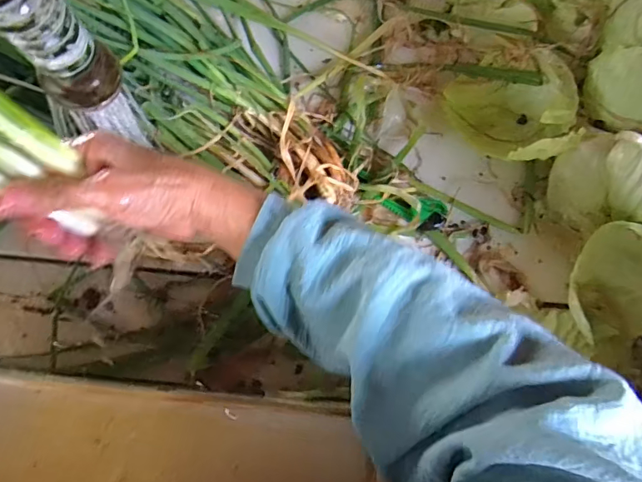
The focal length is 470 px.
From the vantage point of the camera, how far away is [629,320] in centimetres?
43.9

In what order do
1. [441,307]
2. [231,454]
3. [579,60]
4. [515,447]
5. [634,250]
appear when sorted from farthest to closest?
[579,60]
[634,250]
[231,454]
[441,307]
[515,447]

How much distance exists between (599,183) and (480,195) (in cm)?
10.9

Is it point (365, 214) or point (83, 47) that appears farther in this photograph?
point (365, 214)

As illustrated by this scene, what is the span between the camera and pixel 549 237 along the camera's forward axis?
0.476 metres

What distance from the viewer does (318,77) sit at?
503 millimetres

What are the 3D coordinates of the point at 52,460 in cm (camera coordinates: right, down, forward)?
(-15.7, 12.8, 28.8)

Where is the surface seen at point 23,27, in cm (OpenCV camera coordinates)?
(-11.9, -8.5, 18.4)

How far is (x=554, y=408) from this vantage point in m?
0.211

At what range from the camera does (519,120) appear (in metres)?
0.505

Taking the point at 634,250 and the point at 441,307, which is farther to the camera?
the point at 634,250

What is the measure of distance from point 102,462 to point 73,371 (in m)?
0.178

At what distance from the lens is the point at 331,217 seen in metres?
0.289

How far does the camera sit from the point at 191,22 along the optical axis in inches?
19.00

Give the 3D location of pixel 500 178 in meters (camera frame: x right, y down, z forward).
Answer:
(0.192, -0.067, 0.495)

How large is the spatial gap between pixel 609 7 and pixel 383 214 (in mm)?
311

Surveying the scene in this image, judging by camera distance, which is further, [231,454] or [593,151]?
[593,151]

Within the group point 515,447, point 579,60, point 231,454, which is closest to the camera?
point 515,447

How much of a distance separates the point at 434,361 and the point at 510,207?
0.288 metres

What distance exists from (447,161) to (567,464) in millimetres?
357

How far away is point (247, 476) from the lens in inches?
11.41

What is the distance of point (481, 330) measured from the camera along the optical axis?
9.63 inches

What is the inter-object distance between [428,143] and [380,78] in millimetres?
87
